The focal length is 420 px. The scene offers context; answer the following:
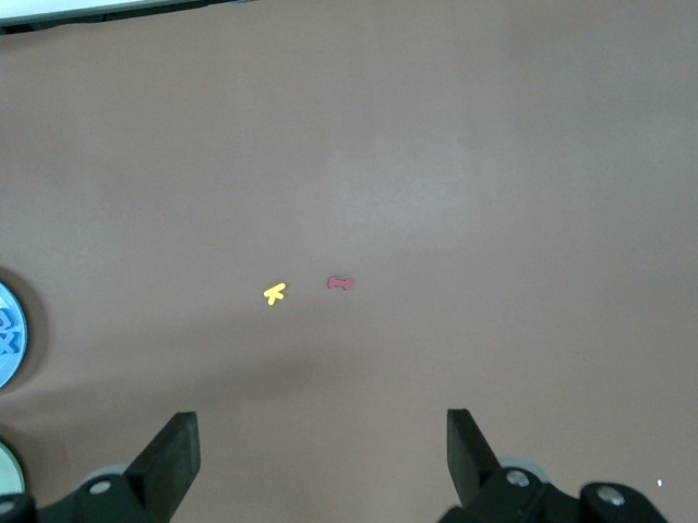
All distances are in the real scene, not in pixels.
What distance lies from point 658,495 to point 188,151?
34.49 inches

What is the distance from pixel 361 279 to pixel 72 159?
452mm

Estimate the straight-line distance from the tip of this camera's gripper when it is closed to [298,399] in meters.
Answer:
0.490

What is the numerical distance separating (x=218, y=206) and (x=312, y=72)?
0.235 metres

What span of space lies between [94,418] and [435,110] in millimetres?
679

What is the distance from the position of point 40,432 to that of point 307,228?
501mm

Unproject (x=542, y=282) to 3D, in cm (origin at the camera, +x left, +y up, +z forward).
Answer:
(-28.4, -2.9, 62.4)

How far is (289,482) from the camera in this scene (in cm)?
63.3

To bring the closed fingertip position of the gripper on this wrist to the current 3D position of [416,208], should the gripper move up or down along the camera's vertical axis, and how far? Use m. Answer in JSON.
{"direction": "up", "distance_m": 0.139}

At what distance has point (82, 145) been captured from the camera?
23.72 inches

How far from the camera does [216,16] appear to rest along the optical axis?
0.596 m

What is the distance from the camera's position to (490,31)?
60.3 centimetres

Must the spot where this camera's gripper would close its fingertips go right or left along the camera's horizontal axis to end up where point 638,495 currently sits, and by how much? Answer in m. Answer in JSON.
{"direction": "right", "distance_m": 0.077}

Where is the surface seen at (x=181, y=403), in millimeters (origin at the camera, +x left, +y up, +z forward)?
(253, -209, 624)

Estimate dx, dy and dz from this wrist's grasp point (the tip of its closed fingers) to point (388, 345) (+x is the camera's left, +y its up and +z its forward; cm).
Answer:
(-6.6, -6.3, 46.2)

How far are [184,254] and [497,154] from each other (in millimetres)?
479

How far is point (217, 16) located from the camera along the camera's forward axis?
596 millimetres

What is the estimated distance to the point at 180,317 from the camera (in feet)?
2.029

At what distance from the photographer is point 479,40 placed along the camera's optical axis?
0.604m

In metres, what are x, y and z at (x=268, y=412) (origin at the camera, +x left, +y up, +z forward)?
(0.123, -0.223, 0.627)

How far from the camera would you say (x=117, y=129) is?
1.976ft

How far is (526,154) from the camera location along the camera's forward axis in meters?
0.614
